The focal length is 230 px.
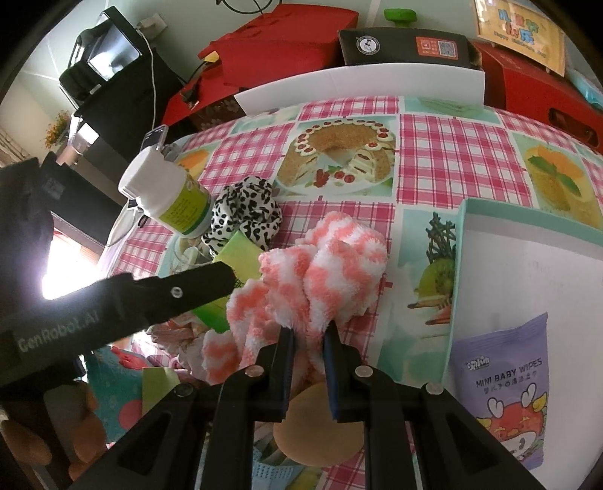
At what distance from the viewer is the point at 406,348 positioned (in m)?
0.117

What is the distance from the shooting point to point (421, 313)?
12.2 centimetres

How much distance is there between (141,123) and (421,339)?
28.80 inches

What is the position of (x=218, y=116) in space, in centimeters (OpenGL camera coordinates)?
(-23.8, 40.7, -50.3)

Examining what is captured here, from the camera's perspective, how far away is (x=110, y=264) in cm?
29.0

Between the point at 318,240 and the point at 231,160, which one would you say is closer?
the point at 318,240

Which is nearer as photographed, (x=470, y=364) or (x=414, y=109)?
(x=470, y=364)

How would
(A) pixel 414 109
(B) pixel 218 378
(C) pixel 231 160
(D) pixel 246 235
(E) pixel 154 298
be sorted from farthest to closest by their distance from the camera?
(C) pixel 231 160
(A) pixel 414 109
(D) pixel 246 235
(B) pixel 218 378
(E) pixel 154 298

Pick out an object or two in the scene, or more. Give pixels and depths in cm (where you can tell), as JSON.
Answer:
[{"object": "baby wipes pack", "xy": [505, 388]}, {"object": "pink-and-white fluffy cloth", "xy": [332, 271], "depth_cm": 10.6}, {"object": "teal-rimmed white tray", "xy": [528, 271]}, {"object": "checked tablecloth", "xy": [445, 151], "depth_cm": 15.7}]

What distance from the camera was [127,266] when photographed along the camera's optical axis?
0.262 metres

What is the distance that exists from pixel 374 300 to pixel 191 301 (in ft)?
0.326

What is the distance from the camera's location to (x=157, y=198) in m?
0.166

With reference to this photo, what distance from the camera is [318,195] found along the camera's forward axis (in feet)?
0.609

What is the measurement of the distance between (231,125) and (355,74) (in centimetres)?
20.4

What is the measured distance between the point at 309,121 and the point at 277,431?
0.938 ft

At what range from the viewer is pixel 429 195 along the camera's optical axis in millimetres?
149

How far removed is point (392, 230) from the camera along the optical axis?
15.0cm

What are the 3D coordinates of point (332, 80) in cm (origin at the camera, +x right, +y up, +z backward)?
(3.8, 26.5, -25.1)
